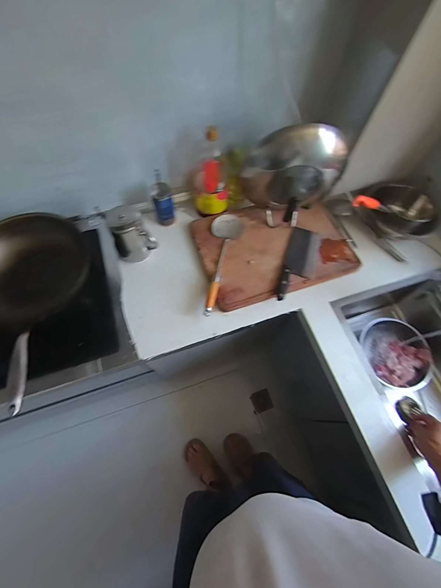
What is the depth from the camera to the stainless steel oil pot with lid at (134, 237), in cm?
79.5
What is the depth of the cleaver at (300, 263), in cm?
86.5
